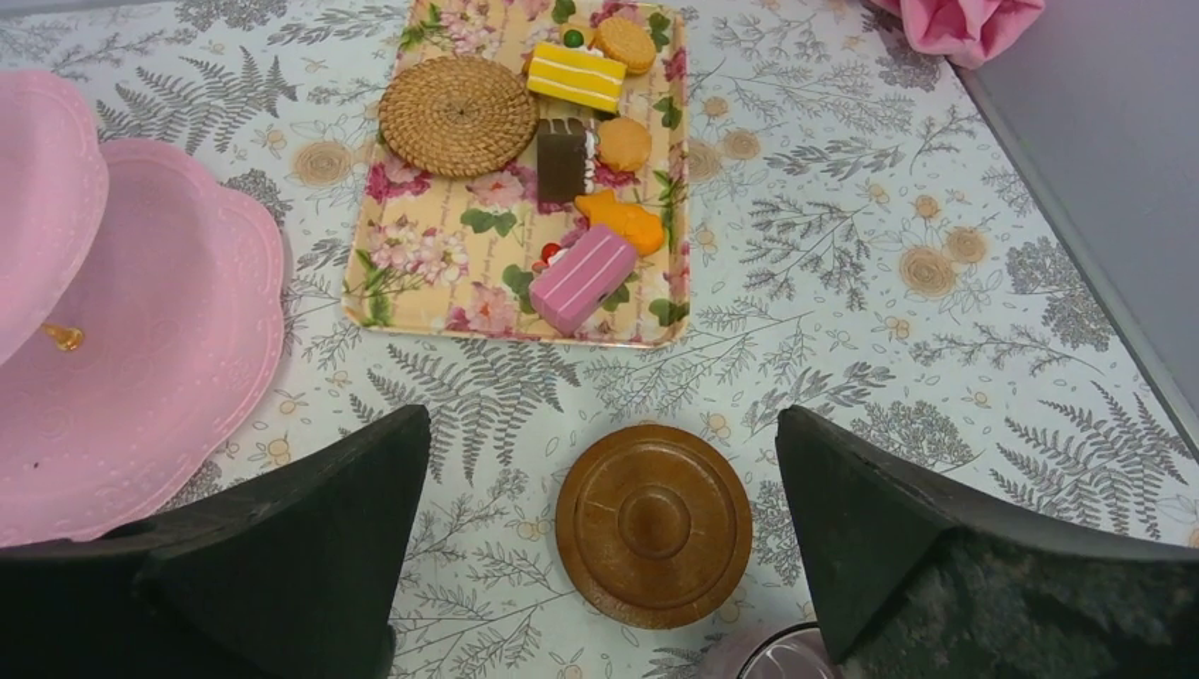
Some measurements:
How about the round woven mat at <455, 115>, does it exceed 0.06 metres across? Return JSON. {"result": true}
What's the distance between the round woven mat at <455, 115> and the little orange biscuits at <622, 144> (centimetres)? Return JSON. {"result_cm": 11.7}
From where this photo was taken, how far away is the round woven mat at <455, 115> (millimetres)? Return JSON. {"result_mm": 422}
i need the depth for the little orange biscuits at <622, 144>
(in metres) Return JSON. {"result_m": 0.423}
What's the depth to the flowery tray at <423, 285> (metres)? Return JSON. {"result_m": 0.389}
